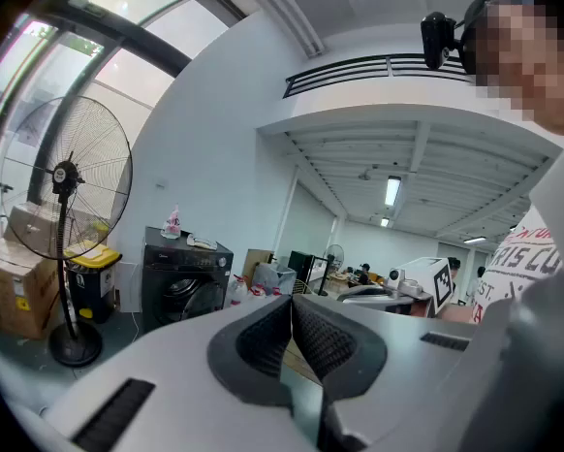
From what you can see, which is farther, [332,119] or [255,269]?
[255,269]

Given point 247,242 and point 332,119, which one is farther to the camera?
point 247,242

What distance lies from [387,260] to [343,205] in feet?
8.713

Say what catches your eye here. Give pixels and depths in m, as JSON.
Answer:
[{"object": "washing machine", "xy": [182, 282], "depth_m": 0.780}]

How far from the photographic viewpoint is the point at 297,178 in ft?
9.596

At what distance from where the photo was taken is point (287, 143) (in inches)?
87.60

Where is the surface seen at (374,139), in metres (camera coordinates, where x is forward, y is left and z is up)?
(1.559, -1.217, 1.150)

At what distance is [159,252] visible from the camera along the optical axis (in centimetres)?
66.7

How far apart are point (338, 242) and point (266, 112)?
514.1 centimetres

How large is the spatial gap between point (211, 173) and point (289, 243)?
215.0cm

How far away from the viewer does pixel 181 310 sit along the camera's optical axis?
0.812m

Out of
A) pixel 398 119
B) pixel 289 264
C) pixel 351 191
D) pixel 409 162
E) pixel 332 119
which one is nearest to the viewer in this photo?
pixel 398 119

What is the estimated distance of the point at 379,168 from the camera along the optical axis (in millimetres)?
2107

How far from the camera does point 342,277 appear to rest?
14.592 ft

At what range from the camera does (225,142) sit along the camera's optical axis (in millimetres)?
1519

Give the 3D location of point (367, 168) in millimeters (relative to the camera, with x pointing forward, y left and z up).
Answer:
(2254, -1513, 1023)

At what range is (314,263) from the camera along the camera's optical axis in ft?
10.596

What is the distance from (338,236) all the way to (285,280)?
13.635 feet
